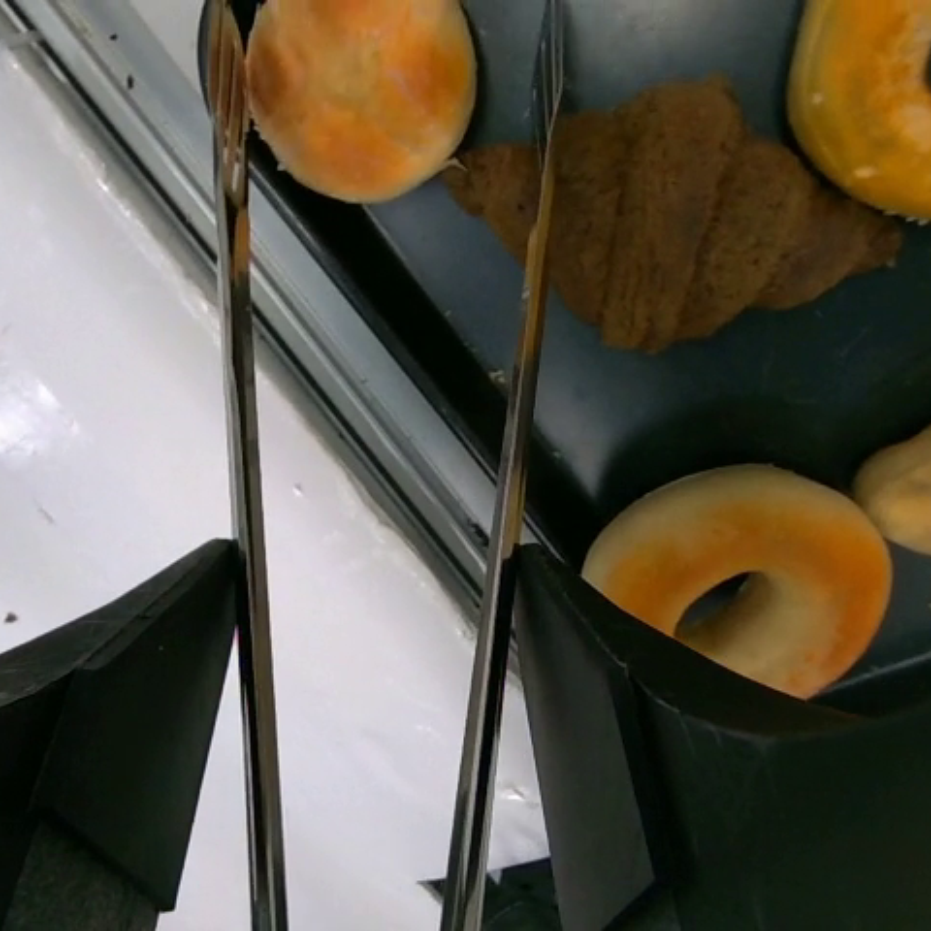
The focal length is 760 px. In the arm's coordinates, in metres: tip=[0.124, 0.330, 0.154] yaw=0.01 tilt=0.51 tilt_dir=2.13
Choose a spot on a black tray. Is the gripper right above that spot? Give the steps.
Black tray: at (805, 388)
Spot straight below the gripper: (498, 354)
Error right in the image ≈ 0.101 m
Error up in the image ≈ -0.003 m
Image right, in the arm's axes = (cos(yaw), sin(yaw)) = (cos(0.01), sin(0.01)) = (1.000, 0.010)
Image up, in the arm's axes = (-sin(yaw), cos(yaw)) = (-0.010, 1.000)
Move = error right · image right + error up · image up = 0.101 · (1.000, 0.010) + (-0.003) · (-0.010, 1.000) = (0.101, -0.002) m
Target = tip + move = (0.124, 0.330) + (0.101, -0.002) = (0.225, 0.328) m
Length of the move = √(0.101² + (-0.002)²) = 0.101 m
Lined up (within 0.02 m)? 0.101 ≥ 0.02, so no
